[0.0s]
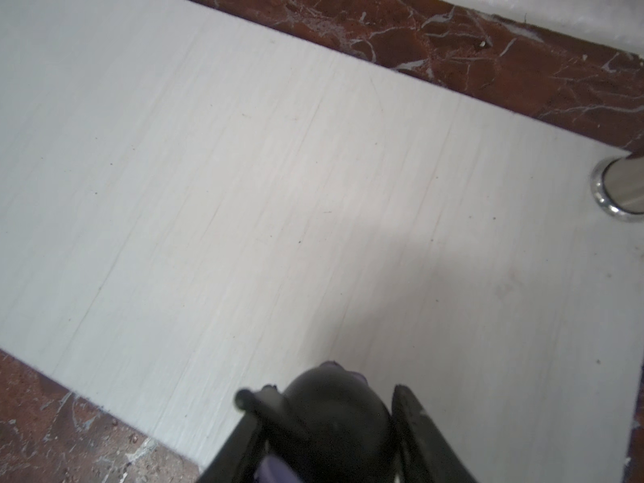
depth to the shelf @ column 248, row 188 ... 14.0 cm
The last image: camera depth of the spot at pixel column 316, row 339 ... 12.1 cm
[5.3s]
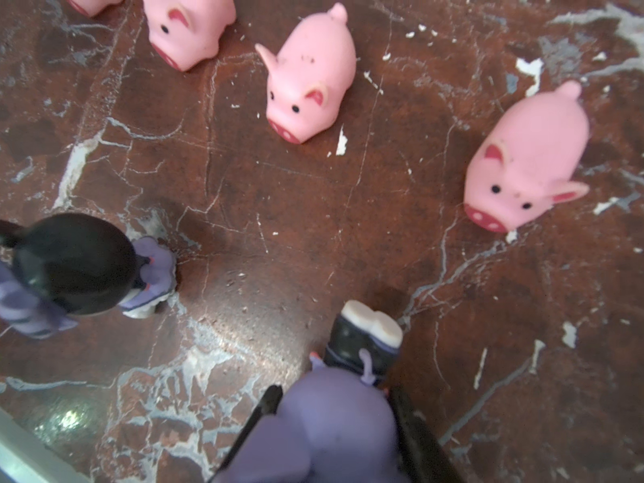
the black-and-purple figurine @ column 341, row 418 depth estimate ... 7.0 cm
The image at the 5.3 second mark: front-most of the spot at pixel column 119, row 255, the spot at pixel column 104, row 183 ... the spot at pixel column 119, row 255
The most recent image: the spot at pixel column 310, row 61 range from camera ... 10.6 cm
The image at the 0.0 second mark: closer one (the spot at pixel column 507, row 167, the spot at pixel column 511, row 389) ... the spot at pixel column 511, row 389
